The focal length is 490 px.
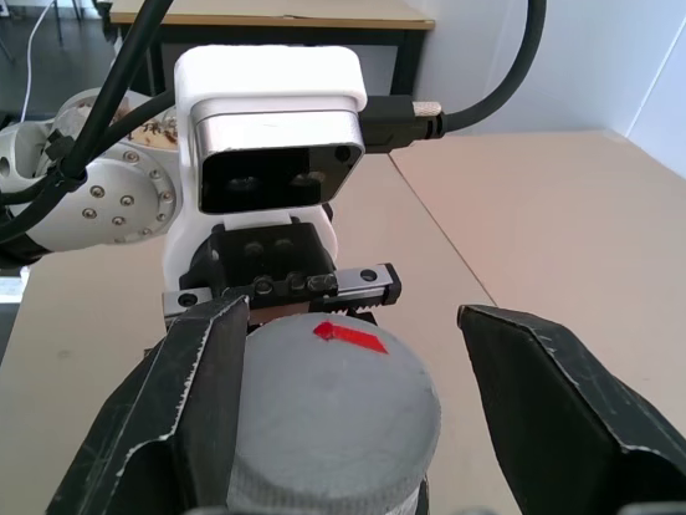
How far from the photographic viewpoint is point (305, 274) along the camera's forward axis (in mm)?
152

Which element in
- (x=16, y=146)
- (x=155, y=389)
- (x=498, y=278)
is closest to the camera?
(x=155, y=389)

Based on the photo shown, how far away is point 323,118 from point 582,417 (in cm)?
8.2

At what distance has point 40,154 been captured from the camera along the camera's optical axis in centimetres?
20.4

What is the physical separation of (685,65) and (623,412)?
0.76 meters

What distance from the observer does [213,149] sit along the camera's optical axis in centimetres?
10.7

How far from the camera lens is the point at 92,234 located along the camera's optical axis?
0.696ft

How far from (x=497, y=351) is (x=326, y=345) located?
0.121 feet

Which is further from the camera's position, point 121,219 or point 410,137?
point 121,219

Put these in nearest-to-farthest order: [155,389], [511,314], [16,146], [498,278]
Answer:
[155,389], [511,314], [16,146], [498,278]

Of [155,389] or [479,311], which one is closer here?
[155,389]

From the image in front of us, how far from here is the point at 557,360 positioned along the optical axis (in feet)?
0.24

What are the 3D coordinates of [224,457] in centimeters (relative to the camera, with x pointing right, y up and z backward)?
(-2.0, -3.3, -8.0)

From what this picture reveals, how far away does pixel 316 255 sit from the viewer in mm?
157

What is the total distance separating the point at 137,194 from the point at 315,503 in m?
0.16

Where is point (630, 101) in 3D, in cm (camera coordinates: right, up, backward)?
(41.1, 22.3, -72.2)

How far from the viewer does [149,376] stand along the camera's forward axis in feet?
0.22

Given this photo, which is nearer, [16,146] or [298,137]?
[298,137]

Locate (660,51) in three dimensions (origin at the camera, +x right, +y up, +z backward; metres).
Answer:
(0.424, 0.275, -0.678)

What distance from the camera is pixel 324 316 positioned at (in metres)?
0.12

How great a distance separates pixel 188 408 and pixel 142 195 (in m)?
0.17

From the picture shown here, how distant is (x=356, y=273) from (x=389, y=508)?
0.290 feet

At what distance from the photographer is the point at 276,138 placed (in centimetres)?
11.1
